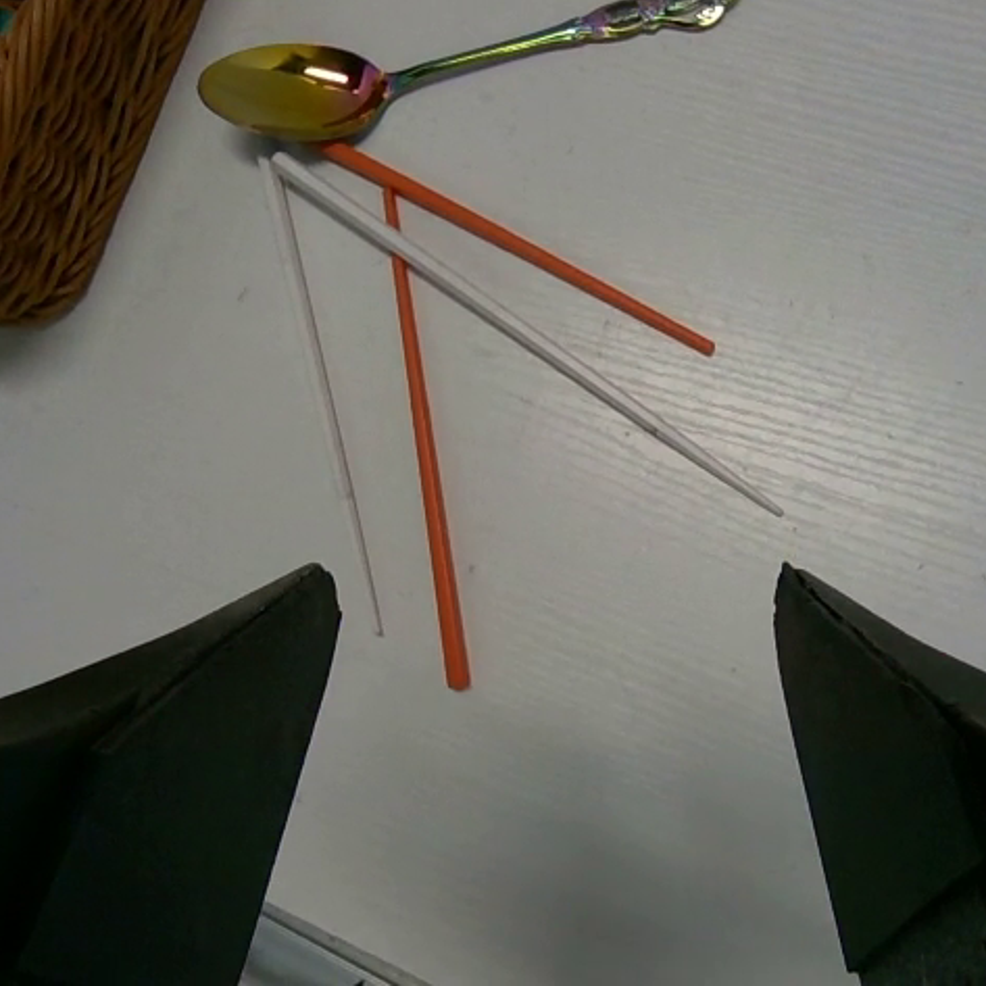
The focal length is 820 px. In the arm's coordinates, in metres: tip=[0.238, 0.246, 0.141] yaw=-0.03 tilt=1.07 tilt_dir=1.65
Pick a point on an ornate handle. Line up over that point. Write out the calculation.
Ornate handle: pixel (613, 17)
Spot straight below the gripper: (645, 614)
Gap right in the picture ≈ -0.009 m
Gap up in the picture ≈ 0.222 m
Picture right, in the arm's axes = (cos(yaw), sin(yaw)) = (cos(-0.03), sin(-0.03)) = (1.000, -0.030)
Picture up, in the arm's axes = (-sin(yaw), cos(yaw)) = (0.030, 1.000)
Move = gap right × picture right + gap up × picture up = -0.009 × (1.000, -0.030) + 0.222 × (0.030, 1.000) = (-0.002, 0.222) m
Goal = tip + move = (0.238, 0.246) + (-0.002, 0.222) = (0.236, 0.468) m
Distance to move = √((-0.002)² + 0.222²) = 0.222 m
Lined up already (within 0.02 m)? 0.222 ≥ 0.02, so no
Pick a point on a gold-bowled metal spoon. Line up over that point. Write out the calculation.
Gold-bowled metal spoon: pixel (284, 90)
Spot straight below the gripper: (645, 614)
Gap right in the picture ≈ -0.129 m
Gap up in the picture ≈ 0.191 m
Picture right, in the arm's axes = (cos(yaw), sin(yaw)) = (cos(-0.03), sin(-0.03)) = (1.000, -0.030)
Picture up, in the arm's axes = (-sin(yaw), cos(yaw)) = (0.030, 1.000)
Move = gap right × picture right + gap up × picture up = -0.129 × (1.000, -0.030) + 0.191 × (0.030, 1.000) = (-0.123, 0.195) m
Goal = tip + move = (0.238, 0.246) + (-0.123, 0.195) = (0.115, 0.441) m
Distance to move = √((-0.123)² + 0.195²) = 0.231 m
Lined up already (within 0.02 m)? 0.231 ≥ 0.02, so no
